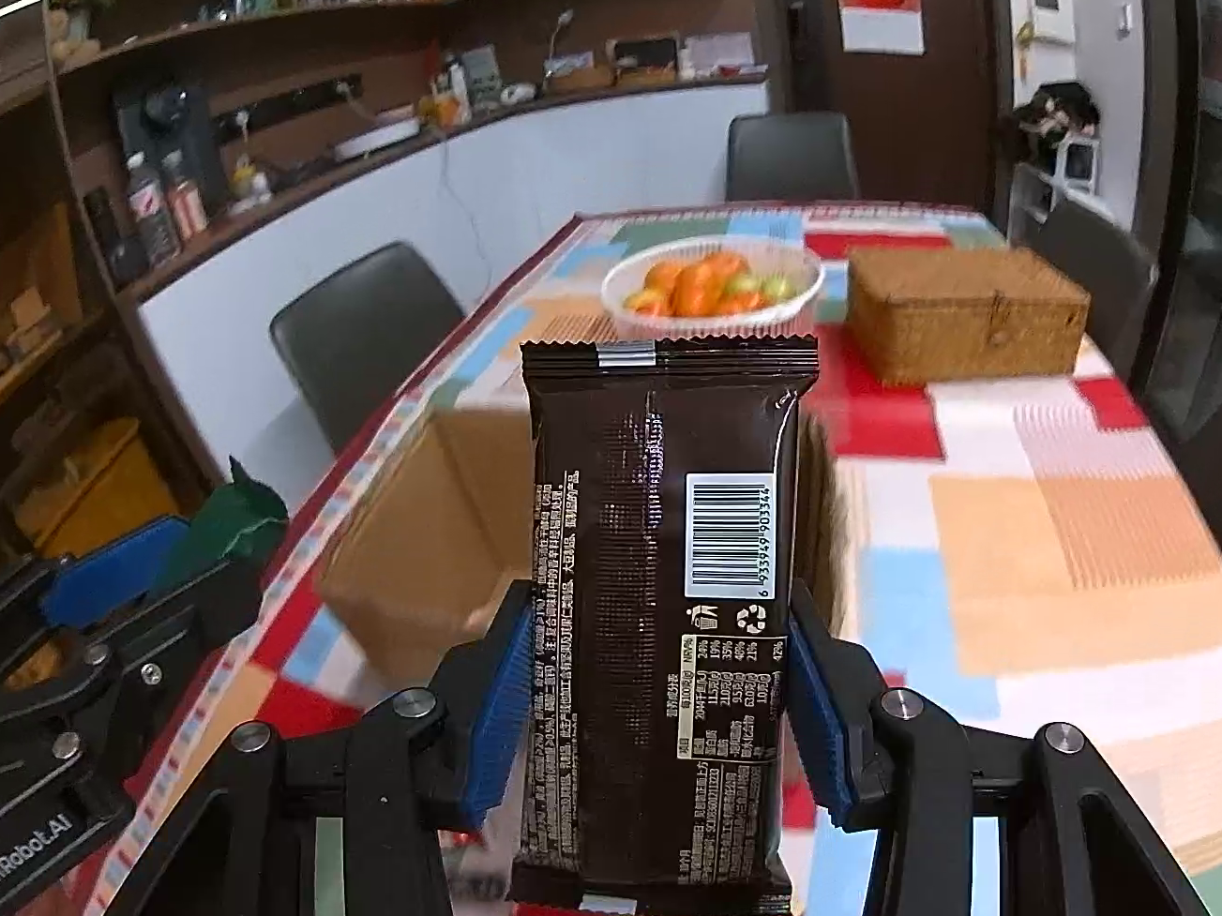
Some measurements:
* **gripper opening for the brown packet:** 4.6 cm
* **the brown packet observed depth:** 10.0 cm
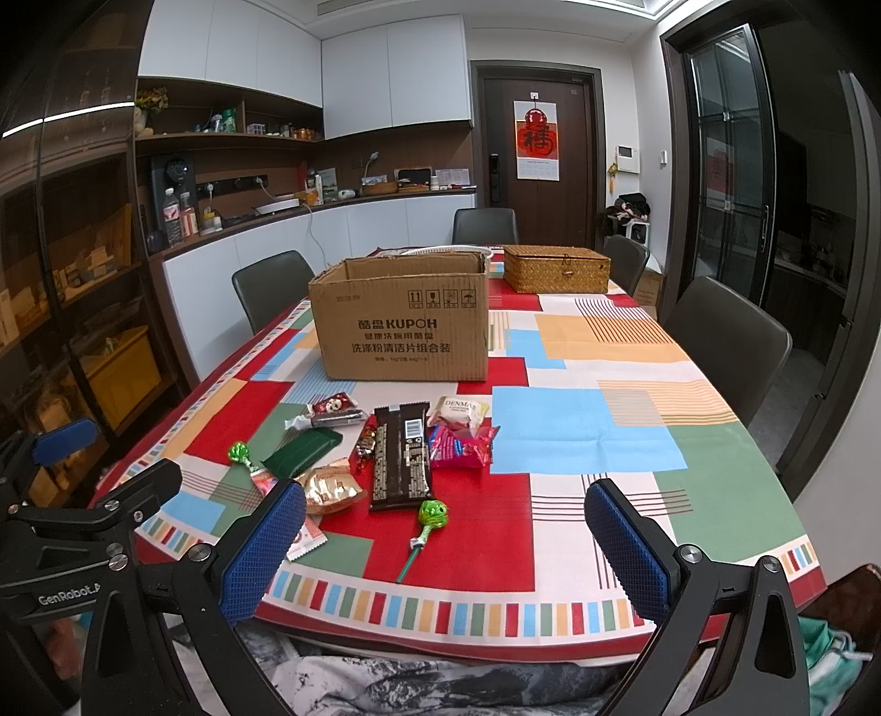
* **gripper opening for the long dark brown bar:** 5.7 cm
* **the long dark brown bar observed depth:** 31.9 cm
